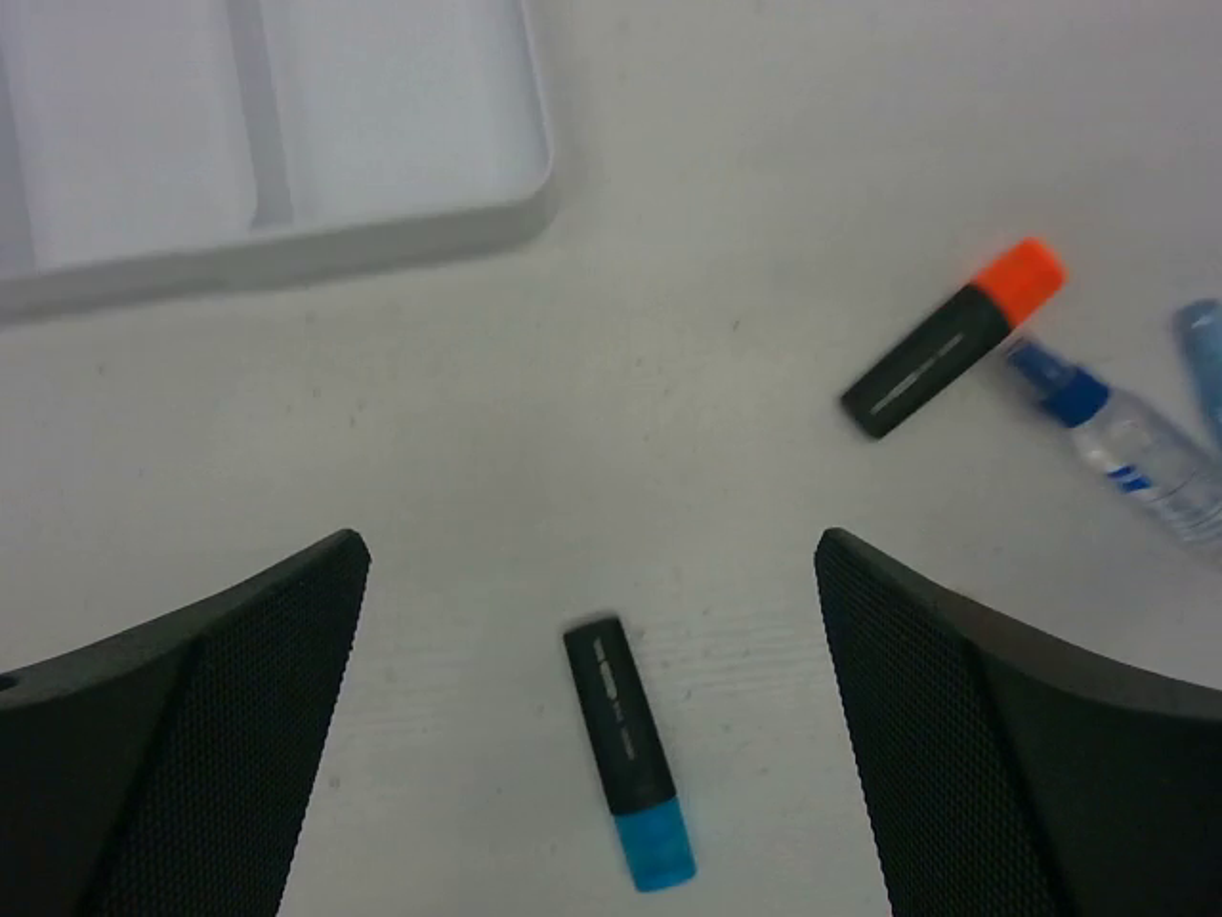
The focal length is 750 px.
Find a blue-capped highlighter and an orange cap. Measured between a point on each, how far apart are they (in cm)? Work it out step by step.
Blue-capped highlighter: at (634, 772), depth: about 28.3 cm
Orange cap: at (1020, 281), depth: about 29.9 cm
Offset across the image: about 24.7 cm
Depth offset = 29.9 - 28.3 = 1.6 cm
Total distance = sqrt(offset across the image^2 + depth offset^2) = sqrt(24.7^2 + 1.6^2) = 24.8 cm
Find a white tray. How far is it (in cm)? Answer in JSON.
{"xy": [197, 144], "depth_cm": 29.3}
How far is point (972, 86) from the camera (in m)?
0.316
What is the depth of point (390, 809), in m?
0.292
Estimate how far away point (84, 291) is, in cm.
28.4
